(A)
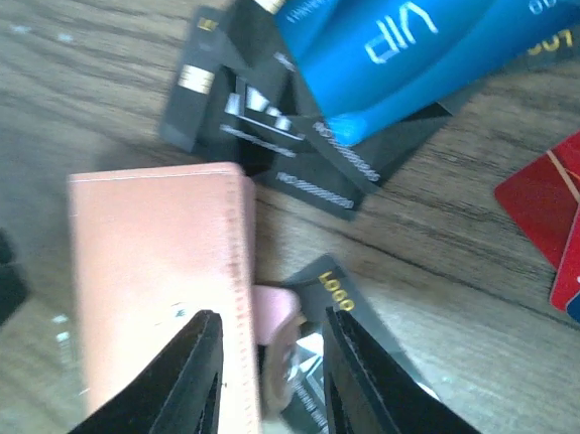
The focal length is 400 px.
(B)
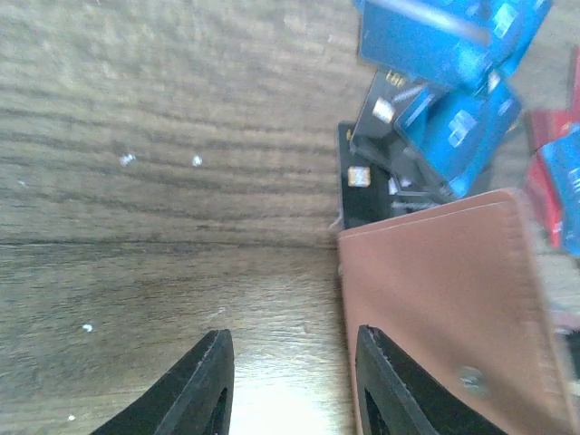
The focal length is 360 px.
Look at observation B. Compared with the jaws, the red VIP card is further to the right in the image.
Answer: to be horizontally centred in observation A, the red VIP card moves left.
